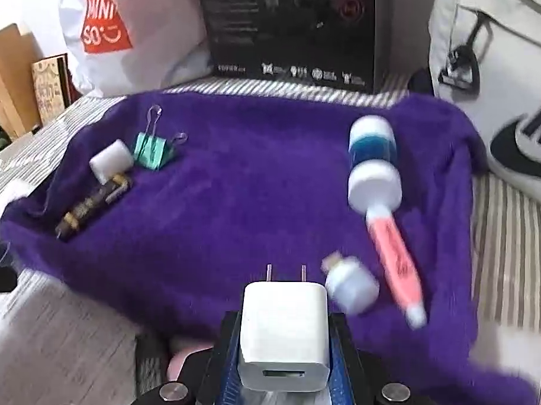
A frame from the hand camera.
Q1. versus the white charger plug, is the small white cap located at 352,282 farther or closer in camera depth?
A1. farther

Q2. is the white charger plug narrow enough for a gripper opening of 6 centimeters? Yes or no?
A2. Yes

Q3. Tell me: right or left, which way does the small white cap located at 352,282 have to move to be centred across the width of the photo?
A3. left

